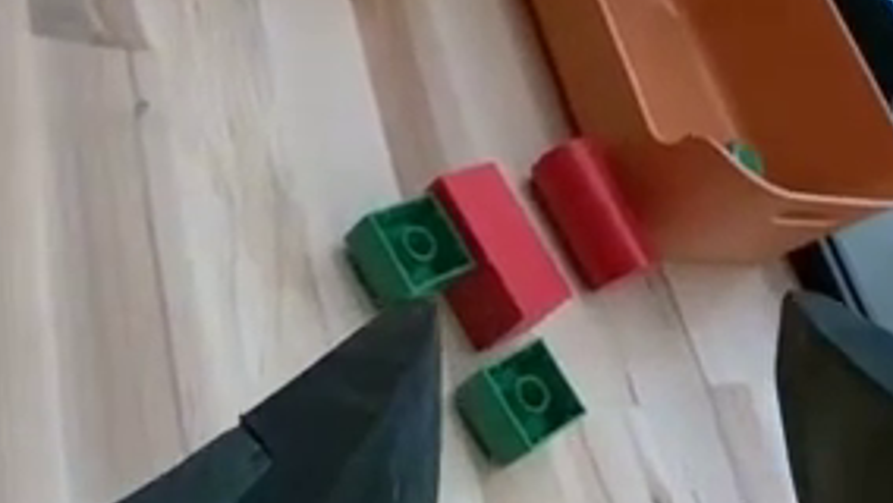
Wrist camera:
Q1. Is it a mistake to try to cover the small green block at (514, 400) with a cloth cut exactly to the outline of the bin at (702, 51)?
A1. no

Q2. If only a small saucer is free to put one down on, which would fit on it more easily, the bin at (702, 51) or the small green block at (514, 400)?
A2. the small green block

